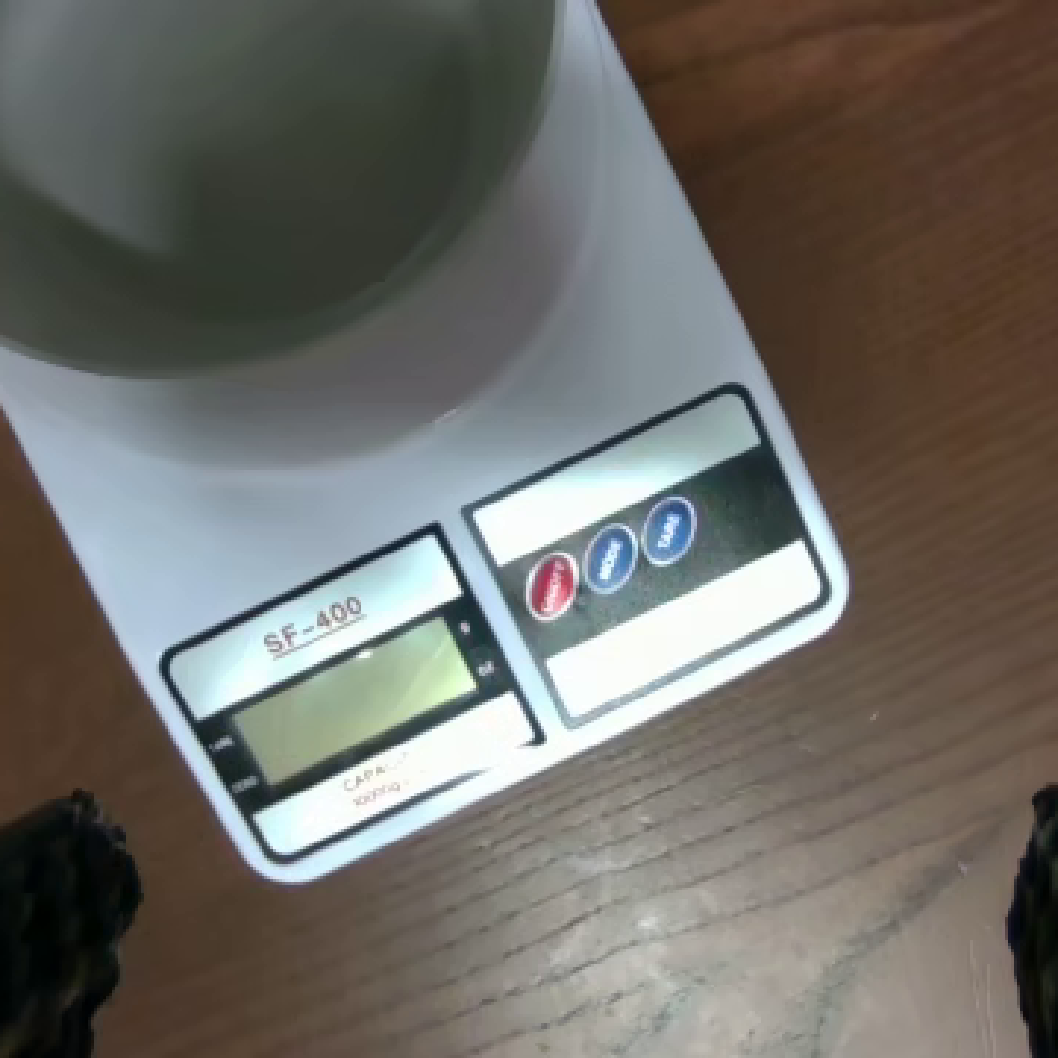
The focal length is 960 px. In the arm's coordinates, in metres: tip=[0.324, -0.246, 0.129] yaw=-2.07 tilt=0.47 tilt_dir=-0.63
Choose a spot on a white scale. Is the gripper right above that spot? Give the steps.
White scale: pixel (445, 559)
Spot straight below the gripper: (540, 685)
Gap right in the picture ~ -0.021 m
Gap up in the picture ~ 0.027 m
Picture right, in the arm's axes = (cos(yaw), sin(yaw)) = (cos(-2.07), sin(-2.07)) = (-0.479, -0.878)
Picture up, in the arm's axes = (-sin(yaw), cos(yaw)) = (0.878, -0.479)
Move = gap right * picture right + gap up * picture up = -0.021 * (-0.479, -0.878) + 0.027 * (0.878, -0.479) = (0.034, 0.006) m
Goal = tip + move = (0.324, -0.246) + (0.034, 0.006) = (0.358, -0.240) m
Distance to move = sqrt(0.034**2 + 0.006**2) = 0.035 m
Lined up (within 0.02 m)? 0.035 >= 0.02, so no
